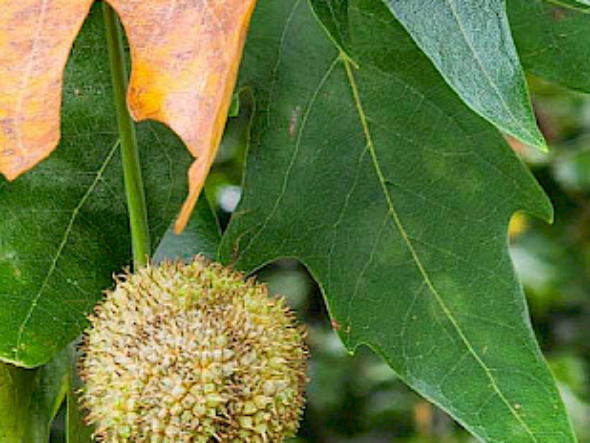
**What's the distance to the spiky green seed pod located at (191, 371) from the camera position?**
316 mm

